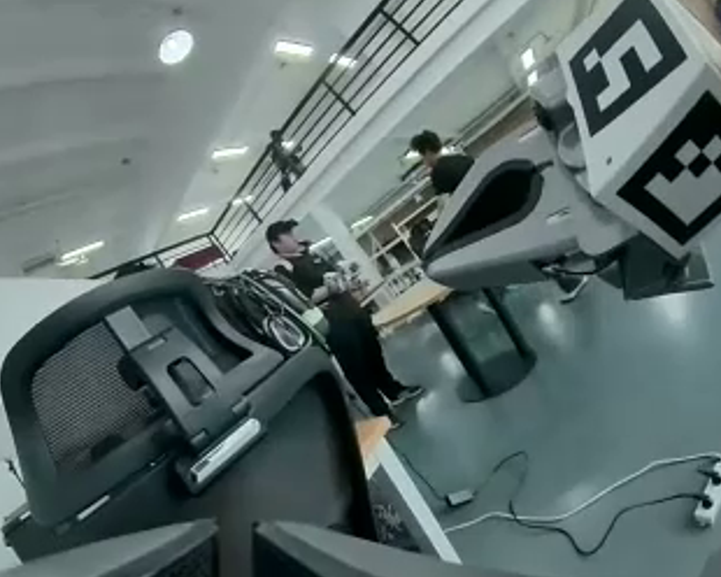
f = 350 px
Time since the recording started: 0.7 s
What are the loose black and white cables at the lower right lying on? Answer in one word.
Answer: Floor
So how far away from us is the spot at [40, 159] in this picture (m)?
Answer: Depth: 4.24 m.
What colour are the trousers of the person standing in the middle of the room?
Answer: Black
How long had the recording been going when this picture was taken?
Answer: The recording had been going for 0.7 seconds.
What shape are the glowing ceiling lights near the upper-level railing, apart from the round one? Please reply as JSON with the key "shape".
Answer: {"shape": "rectangular"}
